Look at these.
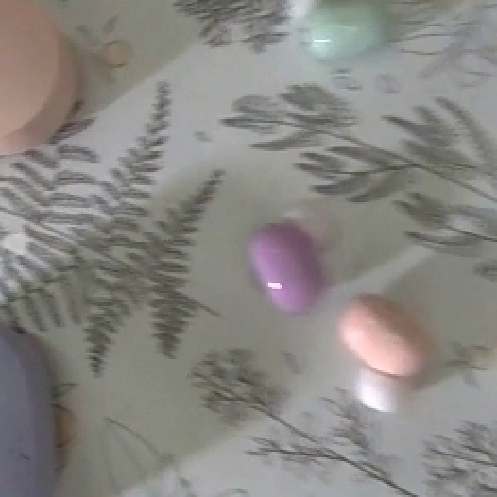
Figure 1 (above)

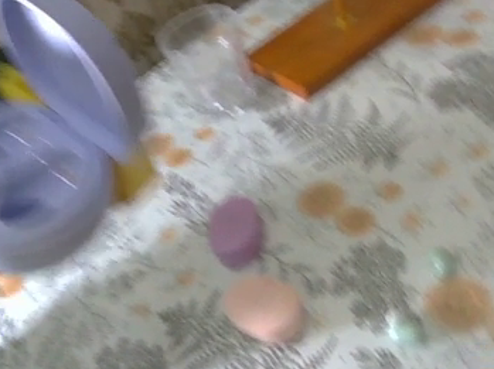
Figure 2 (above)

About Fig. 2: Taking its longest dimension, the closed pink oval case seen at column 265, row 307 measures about 2.4 inches.
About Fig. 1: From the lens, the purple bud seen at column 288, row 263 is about 6.8 inches away.
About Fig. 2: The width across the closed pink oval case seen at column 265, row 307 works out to 1.7 inches.
